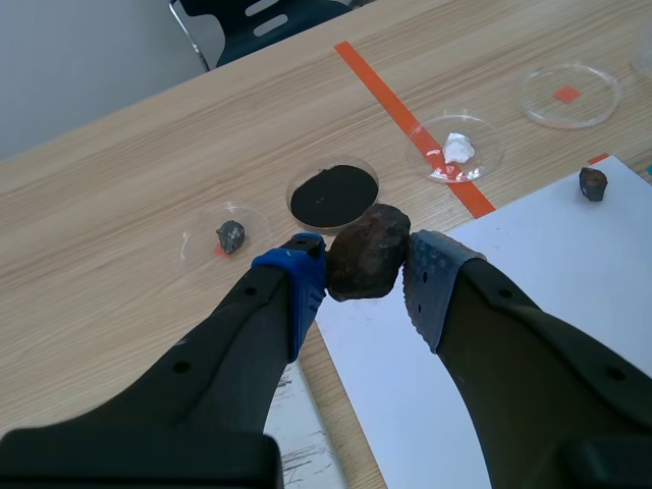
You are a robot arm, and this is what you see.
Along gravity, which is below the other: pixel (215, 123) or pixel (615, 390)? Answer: Pixel (215, 123).
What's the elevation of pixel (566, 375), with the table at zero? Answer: 209mm.
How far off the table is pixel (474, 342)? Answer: 183mm.
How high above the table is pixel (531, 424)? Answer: 193mm.
